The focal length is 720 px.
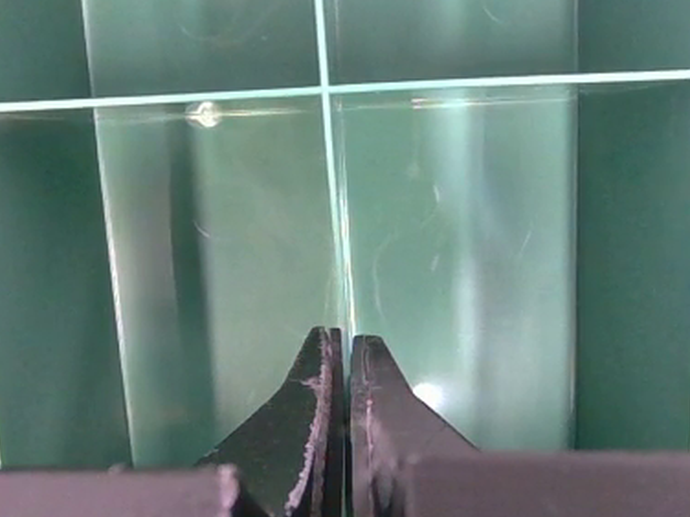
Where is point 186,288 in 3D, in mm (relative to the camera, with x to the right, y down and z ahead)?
(-45, 9, 205)

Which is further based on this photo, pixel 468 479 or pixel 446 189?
pixel 446 189

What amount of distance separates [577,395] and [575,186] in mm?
60

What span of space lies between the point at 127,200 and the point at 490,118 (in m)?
0.102

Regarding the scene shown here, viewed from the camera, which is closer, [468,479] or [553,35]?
[468,479]

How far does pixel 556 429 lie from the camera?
0.209 metres

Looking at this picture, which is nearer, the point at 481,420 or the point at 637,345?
the point at 637,345

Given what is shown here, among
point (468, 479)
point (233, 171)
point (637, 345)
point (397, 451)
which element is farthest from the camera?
point (233, 171)

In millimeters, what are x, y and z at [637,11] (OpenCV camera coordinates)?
(69, -58, 168)

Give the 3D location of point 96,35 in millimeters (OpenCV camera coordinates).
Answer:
(-67, -60, 195)

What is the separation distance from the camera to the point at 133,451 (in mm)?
210

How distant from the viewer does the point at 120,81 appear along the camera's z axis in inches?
7.73

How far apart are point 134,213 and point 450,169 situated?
88mm

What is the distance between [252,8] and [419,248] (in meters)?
0.078

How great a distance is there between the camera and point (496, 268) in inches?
7.94

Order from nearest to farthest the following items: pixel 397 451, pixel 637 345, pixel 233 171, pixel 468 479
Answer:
pixel 468 479
pixel 397 451
pixel 637 345
pixel 233 171

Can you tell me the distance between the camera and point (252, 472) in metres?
0.078

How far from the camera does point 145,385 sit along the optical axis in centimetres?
21.0

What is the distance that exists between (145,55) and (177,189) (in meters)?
0.037

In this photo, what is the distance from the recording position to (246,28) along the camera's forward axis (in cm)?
19.2

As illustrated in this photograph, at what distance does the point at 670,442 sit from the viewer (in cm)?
16.4

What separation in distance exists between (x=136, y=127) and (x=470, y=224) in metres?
0.095

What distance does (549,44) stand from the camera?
191mm
